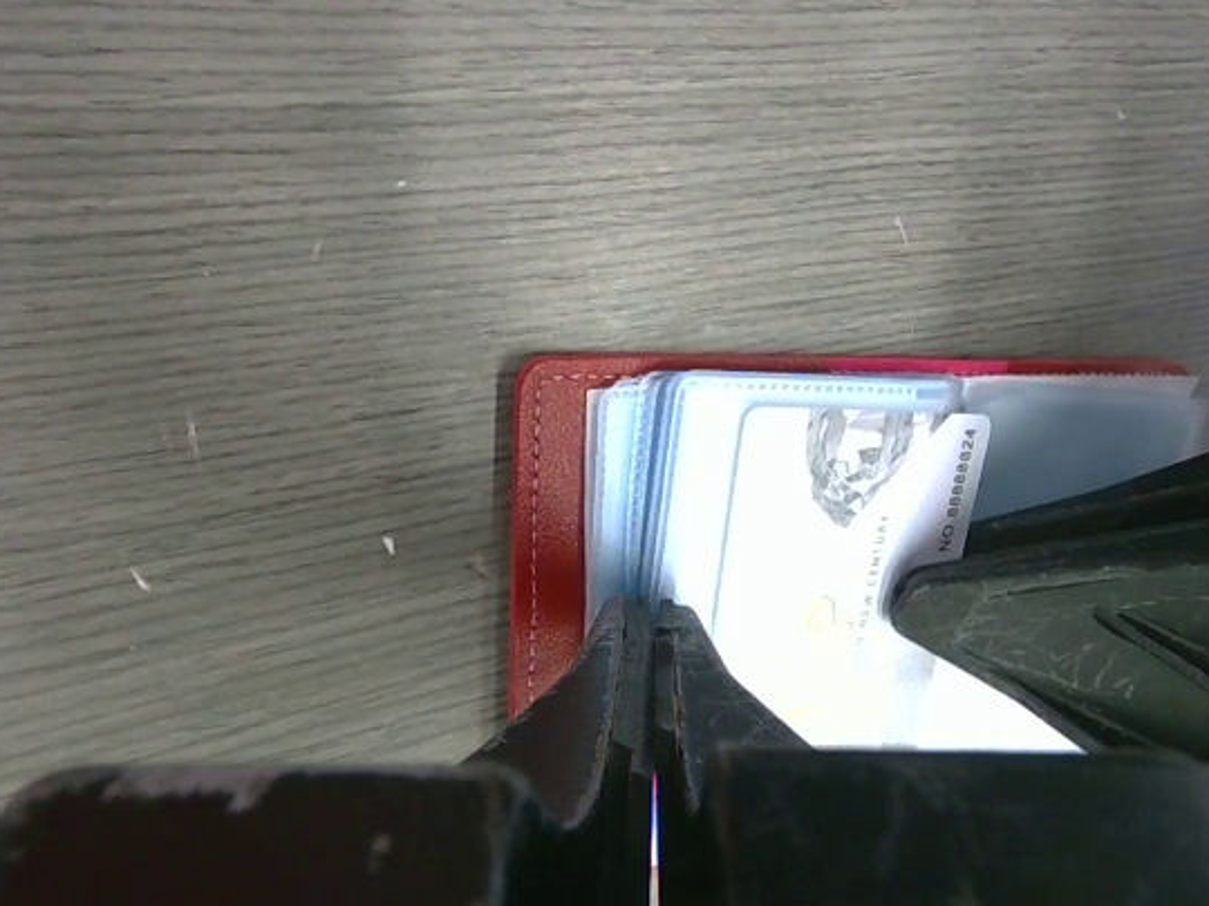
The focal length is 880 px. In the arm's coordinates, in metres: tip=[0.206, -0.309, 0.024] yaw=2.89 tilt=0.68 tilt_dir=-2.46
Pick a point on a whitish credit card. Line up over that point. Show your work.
Whitish credit card: pixel (936, 477)
Spot straight below the gripper: (620, 596)
Error right in the picture ~ 0.059 m
Error up in the picture ~ 0.018 m
Picture right, in the arm's axes = (cos(yaw), sin(yaw)) = (cos(2.89), sin(2.89)) = (-0.969, 0.249)
Picture up, in the arm's axes = (-sin(yaw), cos(yaw)) = (-0.249, -0.969)
Move = error right * picture right + error up * picture up = 0.059 * (-0.969, 0.249) + 0.018 * (-0.249, -0.969) = (-0.062, -0.003) m
New position = tip + move = (0.206, -0.309) + (-0.062, -0.003) = (0.144, -0.312) m
Distance to move = sqrt((-0.062)**2 + (-0.003)**2) = 0.062 m
Already lined up (within 0.02 m)? 0.062 >= 0.02, so no
